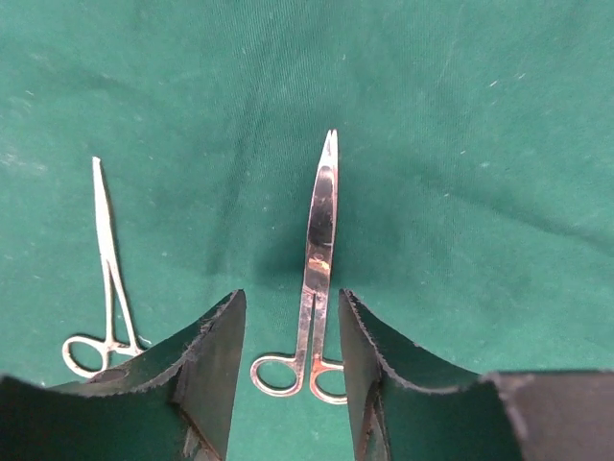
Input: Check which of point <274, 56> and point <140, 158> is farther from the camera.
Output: Point <140, 158> is the farther one.
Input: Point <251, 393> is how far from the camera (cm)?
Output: Looks like 19.4 cm.
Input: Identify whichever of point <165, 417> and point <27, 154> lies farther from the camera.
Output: The farther one is point <27, 154>.
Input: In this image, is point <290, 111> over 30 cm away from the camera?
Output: no
